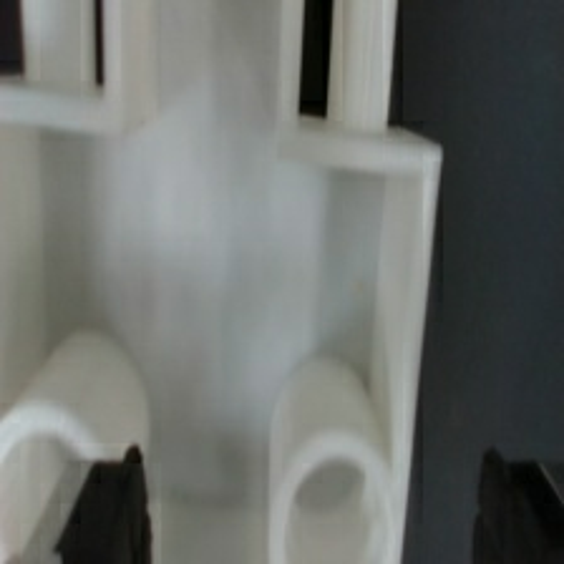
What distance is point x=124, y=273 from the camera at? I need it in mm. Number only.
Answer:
113
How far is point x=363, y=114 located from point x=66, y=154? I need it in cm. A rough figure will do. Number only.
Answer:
8
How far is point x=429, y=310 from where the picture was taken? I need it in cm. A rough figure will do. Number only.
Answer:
12
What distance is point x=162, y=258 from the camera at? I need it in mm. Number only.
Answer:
113
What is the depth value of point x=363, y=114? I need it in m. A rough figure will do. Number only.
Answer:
0.09
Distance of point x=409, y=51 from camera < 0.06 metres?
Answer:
No.
